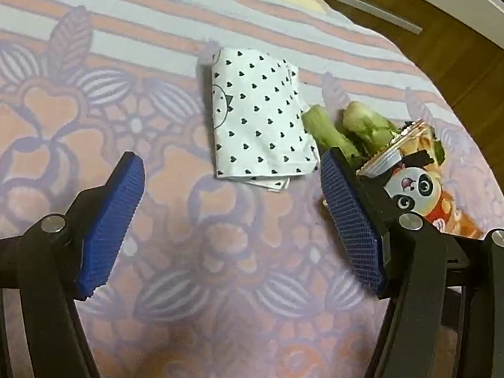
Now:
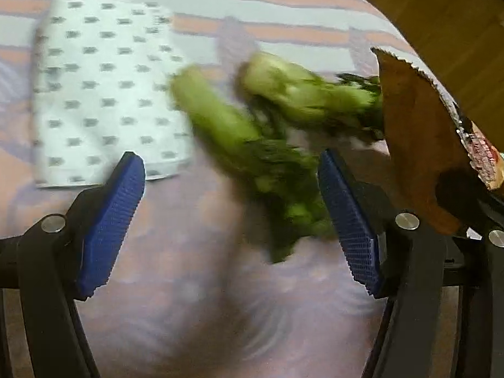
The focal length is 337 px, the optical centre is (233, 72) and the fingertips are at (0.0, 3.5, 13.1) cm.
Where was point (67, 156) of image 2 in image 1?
[242, 156]
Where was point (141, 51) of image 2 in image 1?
[284, 91]
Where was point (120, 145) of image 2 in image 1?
[278, 150]
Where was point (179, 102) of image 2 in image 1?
[308, 129]
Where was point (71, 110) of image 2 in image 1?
[243, 125]
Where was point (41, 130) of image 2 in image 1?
[221, 137]
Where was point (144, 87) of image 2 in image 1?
[289, 115]
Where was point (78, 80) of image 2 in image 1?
[246, 105]
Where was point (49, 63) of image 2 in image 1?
[226, 92]
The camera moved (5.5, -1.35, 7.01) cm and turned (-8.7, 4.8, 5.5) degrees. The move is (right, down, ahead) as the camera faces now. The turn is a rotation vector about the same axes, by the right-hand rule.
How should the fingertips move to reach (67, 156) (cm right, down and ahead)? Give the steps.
Match in image 1: (242, 156)
Lens distortion: too large to triangulate
Depth by eye ≈ 11.4 cm
Right of the camera ≈ -6.3 cm
Down from the camera ≈ 3.2 cm
From the fingertips = (right, down, depth) - fingertips = (-6.3, 3.2, 11.4) - (0.0, 3.5, 13.1) = (-6.3, -0.3, -1.7) cm
Is that point where the fingertips would close? no
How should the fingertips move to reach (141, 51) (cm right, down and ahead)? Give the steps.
Match in image 1: (284, 91)
Lens distortion: small
Without the rotation = (284, 91) rotated by (8.7, -4.8, -5.5) degrees = (255, 36)
Disparity in x = 255 - 141 = 114 px
Pixels from centre = 255 - 233 = 22 px
Depth = (focal length * move right - pixels from centre * move ahead) / disparity = (337 * 5.5 - 22 * 7.01) / 114 = (1853.5 - 154.22) / 114 = 1699.28 / 114 = 14.9 cm
Right of the camera = (x - centre x) * depth / focal length = (141 - 233) * 14.9 / 337 = -4.1 cm
Down from the camera = (y - centre y) * depth / focal length = (51 - 72) * 14.9 / 337 = -0.9 cm
From the fingertips = (right, down, depth) - fingertips = (-4.1, -0.9, 14.9) - (0.0, 3.5, 13.1) = (-4.1, -4.4, 1.8) cm
Is that point where the fingertips would close? no
